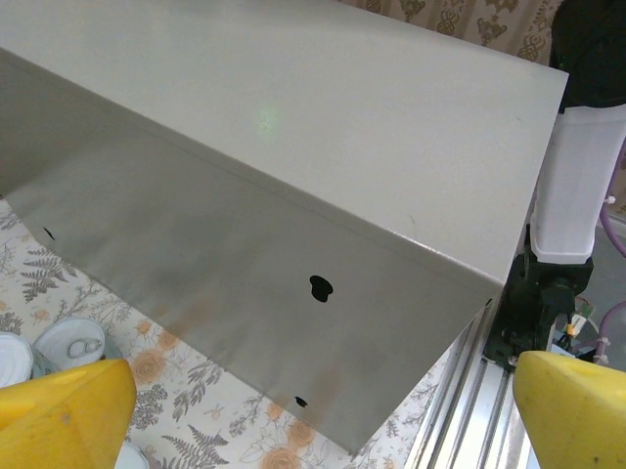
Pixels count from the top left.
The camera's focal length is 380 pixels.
What is the current distance between the fingertips and the can near [74, 342], in millimeters?
Answer:
The can near [74, 342] sits 415 millimeters from the gripper's fingertips.
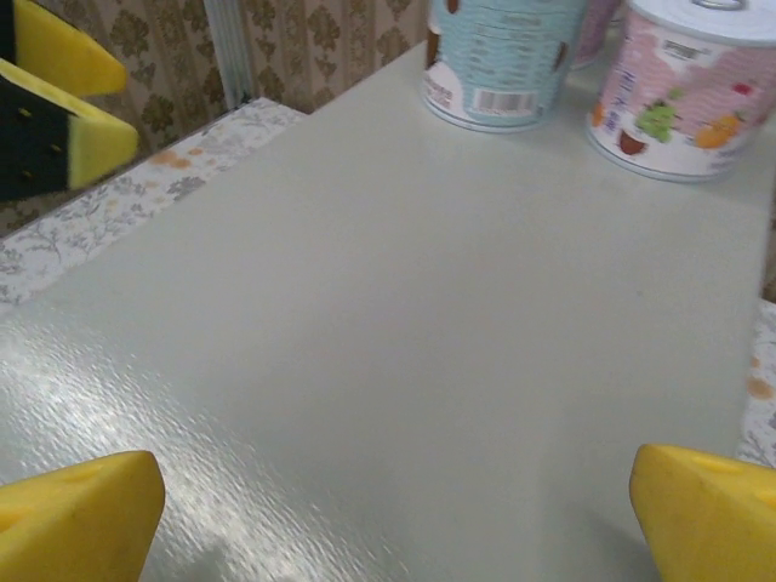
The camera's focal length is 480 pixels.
What is the current distance between the fingertips and the can near [500, 55], in millimeters?
Answer:
The can near [500, 55] sits 186 millimeters from the gripper's fingertips.
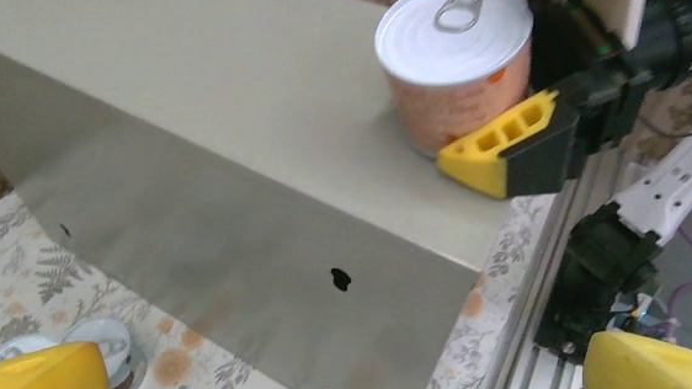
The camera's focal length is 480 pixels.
What is the current distance between the fingertips and the top tin near [458, 27], in millimeters?
Answer:
The top tin near [458, 27] sits 183 millimeters from the gripper's fingertips.
